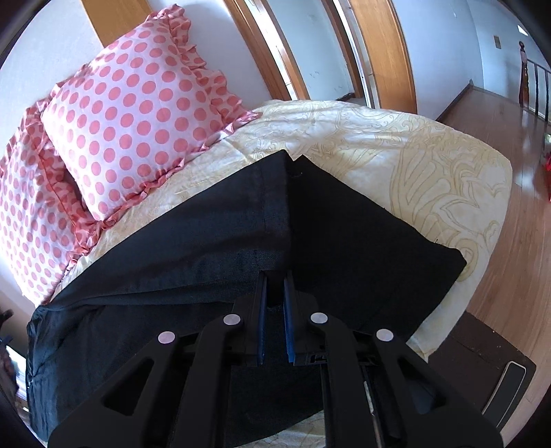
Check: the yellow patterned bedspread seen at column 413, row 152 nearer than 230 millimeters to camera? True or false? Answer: true
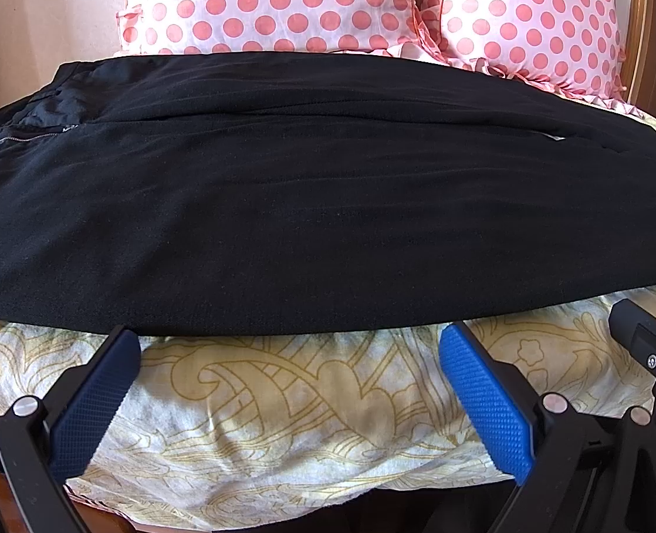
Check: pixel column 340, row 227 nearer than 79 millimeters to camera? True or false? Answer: false
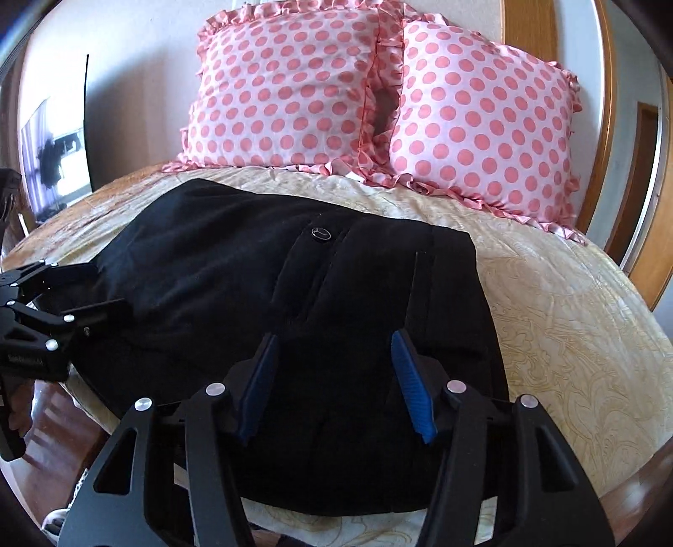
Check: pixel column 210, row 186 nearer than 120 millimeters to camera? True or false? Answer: false
